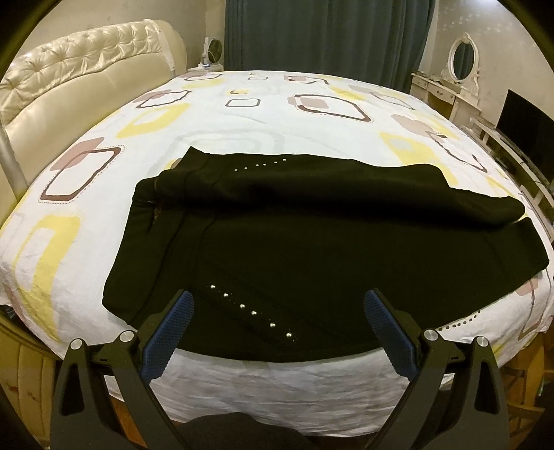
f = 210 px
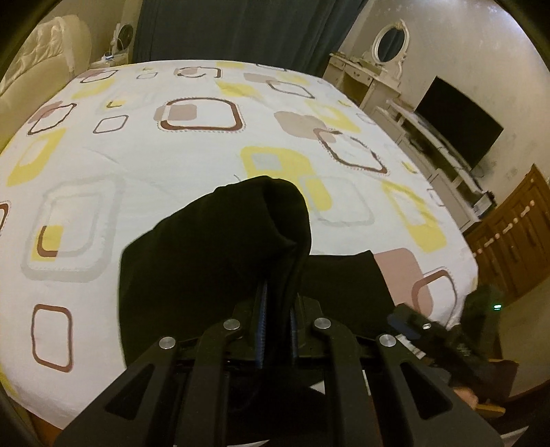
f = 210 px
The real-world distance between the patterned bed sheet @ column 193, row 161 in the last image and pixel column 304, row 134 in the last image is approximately 36.8 cm.
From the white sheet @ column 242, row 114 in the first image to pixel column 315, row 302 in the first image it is 51.5 cm.
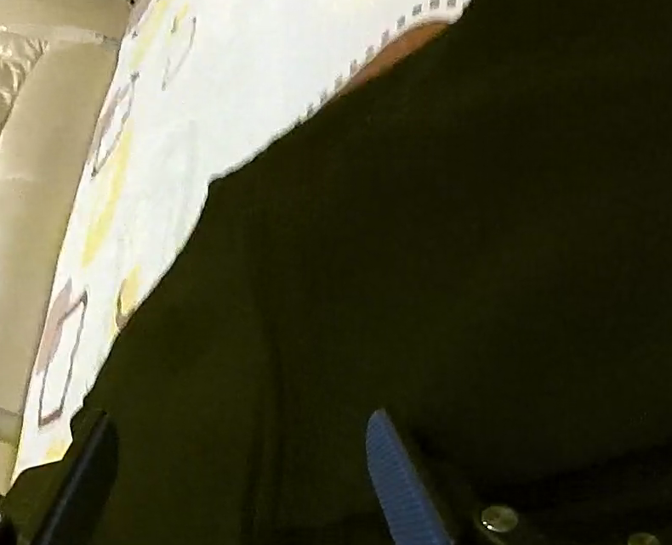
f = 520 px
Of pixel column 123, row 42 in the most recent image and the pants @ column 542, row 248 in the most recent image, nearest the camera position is the pants @ column 542, row 248 in the most recent image.
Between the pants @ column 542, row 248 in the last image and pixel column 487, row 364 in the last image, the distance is 3.1 cm.
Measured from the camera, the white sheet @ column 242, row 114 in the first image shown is 50.4 cm away.
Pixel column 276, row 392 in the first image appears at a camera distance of 13.6 cm.
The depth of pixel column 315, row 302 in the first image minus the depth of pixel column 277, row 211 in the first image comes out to -6.7 cm.
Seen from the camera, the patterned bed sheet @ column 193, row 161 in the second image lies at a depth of 40.7 cm.
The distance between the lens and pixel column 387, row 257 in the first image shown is 21.3 cm.
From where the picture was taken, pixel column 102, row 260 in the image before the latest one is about 23.6 cm away.
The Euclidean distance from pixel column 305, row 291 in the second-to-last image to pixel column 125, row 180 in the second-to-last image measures 38.7 cm.
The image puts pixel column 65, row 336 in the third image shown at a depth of 81.2 cm.
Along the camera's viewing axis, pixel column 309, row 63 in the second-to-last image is 236.2 cm out.
